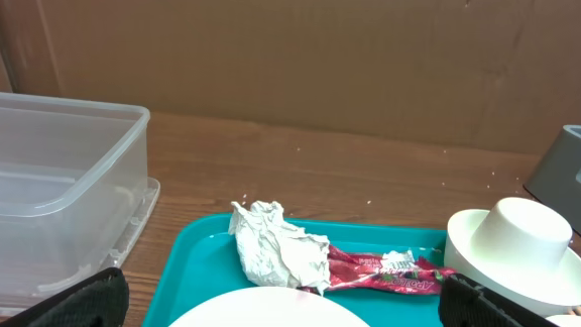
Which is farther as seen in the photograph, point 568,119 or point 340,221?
point 568,119

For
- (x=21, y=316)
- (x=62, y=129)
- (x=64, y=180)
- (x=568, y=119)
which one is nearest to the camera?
(x=21, y=316)

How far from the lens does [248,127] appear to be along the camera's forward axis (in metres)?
0.594

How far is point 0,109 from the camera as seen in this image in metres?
0.355

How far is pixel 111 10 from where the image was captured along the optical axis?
0.527 meters

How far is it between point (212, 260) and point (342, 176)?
242 mm

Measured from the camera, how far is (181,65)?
1.864 ft

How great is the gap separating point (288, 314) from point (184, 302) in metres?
0.087

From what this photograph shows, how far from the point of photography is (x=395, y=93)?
0.583 metres

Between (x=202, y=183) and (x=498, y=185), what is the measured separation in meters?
0.447

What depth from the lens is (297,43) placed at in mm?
546

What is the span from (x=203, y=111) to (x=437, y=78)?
16.54 inches

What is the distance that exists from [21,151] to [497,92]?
71.8 centimetres

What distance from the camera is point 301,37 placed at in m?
0.542

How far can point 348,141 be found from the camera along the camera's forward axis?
58.7cm

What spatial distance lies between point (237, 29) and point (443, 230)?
0.427 m

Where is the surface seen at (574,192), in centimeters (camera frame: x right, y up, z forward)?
(37.2, -3.8, 42.9)

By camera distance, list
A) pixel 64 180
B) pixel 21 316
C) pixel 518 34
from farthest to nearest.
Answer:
pixel 518 34, pixel 64 180, pixel 21 316

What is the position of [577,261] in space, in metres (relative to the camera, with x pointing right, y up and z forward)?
(0.253, -0.087, 0.287)

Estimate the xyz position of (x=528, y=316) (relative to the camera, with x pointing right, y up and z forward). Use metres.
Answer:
(0.049, -0.032, 0.067)

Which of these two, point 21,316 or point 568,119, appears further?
point 568,119

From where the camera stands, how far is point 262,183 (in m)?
0.444

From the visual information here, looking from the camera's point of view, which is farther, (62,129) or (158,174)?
(158,174)
